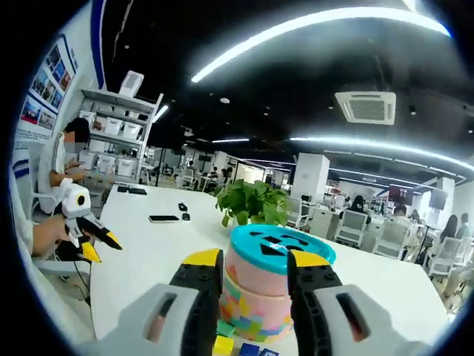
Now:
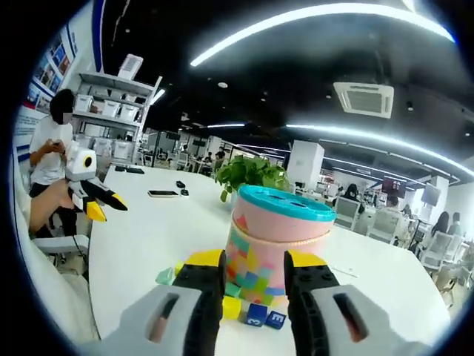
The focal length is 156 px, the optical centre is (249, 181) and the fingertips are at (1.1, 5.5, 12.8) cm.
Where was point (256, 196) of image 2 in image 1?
[246, 247]
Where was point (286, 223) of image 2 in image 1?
[278, 280]
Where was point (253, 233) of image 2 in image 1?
[244, 286]
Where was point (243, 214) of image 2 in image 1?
[234, 265]
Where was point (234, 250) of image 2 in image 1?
[227, 295]
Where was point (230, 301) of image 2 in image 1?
[223, 340]
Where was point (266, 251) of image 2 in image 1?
[258, 302]
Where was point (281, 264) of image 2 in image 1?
[272, 311]
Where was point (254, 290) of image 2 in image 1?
[248, 330]
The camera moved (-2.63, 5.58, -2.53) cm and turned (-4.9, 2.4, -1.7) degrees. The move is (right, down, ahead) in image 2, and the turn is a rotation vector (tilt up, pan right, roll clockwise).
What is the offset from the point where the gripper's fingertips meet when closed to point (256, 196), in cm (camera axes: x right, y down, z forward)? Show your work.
Match in image 1: (246, 247)
Lens distortion: too large to triangulate
Estimated depth ~ 24.8 cm
Right of the camera = (x - centre x) * depth / focal length = (256 - 249) * 24.8 / 156 = 1.1 cm
Down from the camera = (y - centre y) * depth / focal length = (196 - 181) * 24.8 / 156 = 2.4 cm
Offset = (right, down, depth) - fingertips = (1.1, 2.4, 24.8) - (1.1, 5.5, 12.8) = (0.0, -3.1, 12.0) cm
Would closing now pinch that exact spot? no
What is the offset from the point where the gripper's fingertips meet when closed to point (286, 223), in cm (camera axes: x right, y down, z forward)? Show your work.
Match in image 1: (278, 280)
Lens distortion: too large to triangulate
Estimated depth ~ 20.8 cm
Right of the camera ~ 5.2 cm
Down from the camera ~ 5.9 cm
Offset = (right, down, depth) - fingertips = (5.2, 5.9, 20.8) - (1.1, 5.5, 12.8) = (4.1, 0.4, 8.0) cm
Would closing now pinch that exact spot? no
